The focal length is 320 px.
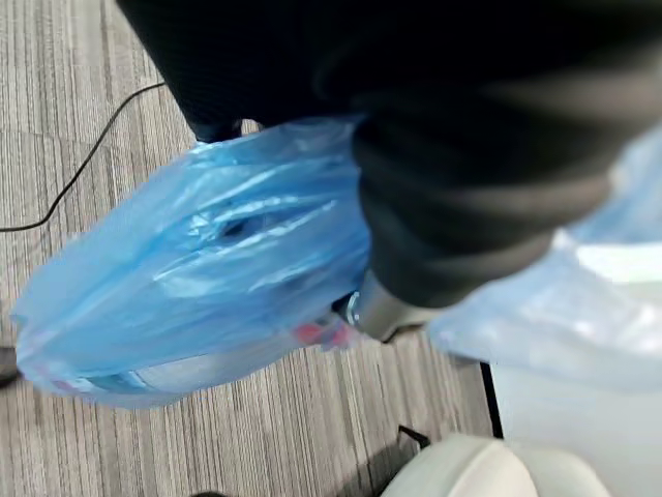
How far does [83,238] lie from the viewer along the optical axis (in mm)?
106

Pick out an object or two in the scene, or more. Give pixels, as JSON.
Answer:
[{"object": "bag", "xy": [208, 259]}]

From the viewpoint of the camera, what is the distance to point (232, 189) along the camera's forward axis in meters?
0.082

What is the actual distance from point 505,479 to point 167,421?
704mm

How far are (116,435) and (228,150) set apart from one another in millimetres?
607

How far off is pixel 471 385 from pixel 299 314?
1.427 metres

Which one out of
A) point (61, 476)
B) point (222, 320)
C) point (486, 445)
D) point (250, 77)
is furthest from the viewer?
point (486, 445)

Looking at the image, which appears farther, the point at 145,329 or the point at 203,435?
the point at 203,435

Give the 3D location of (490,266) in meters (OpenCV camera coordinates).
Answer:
(0.031, 0.000, 0.065)

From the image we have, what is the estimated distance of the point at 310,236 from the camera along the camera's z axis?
0.088 m

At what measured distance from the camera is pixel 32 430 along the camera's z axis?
444 millimetres

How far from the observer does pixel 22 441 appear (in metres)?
0.435

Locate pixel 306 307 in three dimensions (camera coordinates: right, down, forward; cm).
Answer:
(-1.0, 1.2, 10.0)

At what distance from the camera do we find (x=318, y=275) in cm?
9.3

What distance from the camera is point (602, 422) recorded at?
1.447 meters

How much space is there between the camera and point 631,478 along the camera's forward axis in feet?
4.474

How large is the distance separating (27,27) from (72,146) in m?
0.208

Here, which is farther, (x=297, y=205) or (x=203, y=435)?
(x=203, y=435)
